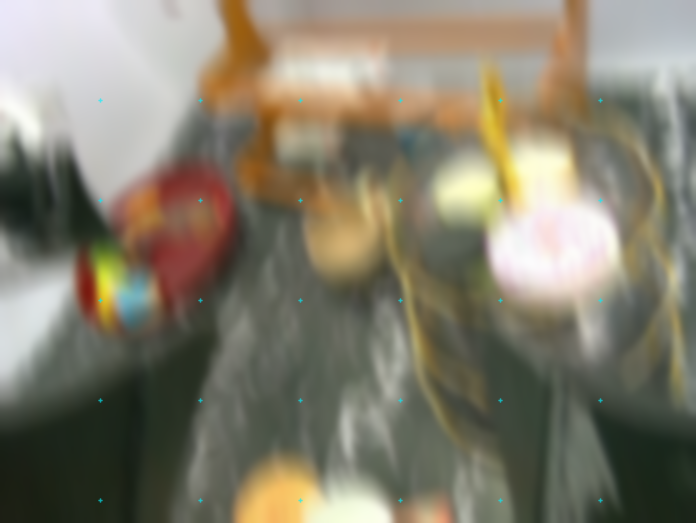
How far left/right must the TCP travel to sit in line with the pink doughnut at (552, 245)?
right: 104 mm
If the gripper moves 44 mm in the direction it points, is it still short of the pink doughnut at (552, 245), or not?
yep
